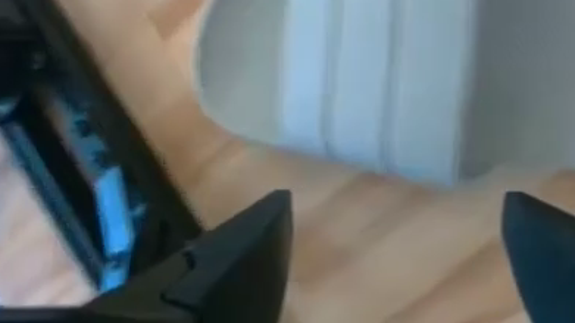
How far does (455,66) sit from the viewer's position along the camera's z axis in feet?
0.479

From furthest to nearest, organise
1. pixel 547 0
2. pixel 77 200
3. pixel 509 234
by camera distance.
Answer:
1. pixel 77 200
2. pixel 547 0
3. pixel 509 234

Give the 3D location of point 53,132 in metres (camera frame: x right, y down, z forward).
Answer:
(-0.137, -0.018, 0.303)

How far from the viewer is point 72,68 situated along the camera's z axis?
0.914ft

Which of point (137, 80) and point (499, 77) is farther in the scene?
point (137, 80)

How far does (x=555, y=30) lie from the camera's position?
0.158 meters

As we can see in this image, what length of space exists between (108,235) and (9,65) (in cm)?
10.4

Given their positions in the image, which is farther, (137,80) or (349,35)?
(137,80)

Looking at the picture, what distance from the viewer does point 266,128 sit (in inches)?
8.51

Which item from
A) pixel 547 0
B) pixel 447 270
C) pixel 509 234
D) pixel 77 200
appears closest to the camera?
pixel 509 234

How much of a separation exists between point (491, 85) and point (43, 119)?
0.258 m

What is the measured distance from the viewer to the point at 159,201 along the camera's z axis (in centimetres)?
27.2

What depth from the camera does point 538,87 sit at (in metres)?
0.164

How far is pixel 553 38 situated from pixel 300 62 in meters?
0.094

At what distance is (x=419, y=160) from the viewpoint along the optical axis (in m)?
0.162

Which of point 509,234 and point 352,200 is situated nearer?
point 509,234

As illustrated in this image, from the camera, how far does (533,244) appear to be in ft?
0.281

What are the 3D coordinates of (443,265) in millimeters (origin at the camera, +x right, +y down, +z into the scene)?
(76, 51, 228)

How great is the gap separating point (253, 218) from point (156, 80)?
20.1cm

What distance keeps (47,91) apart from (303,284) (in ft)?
0.608

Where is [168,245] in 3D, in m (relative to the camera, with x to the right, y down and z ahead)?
(-0.062, 0.044, 0.268)

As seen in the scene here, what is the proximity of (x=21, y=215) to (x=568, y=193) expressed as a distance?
1.117ft

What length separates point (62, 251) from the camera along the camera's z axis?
343 mm
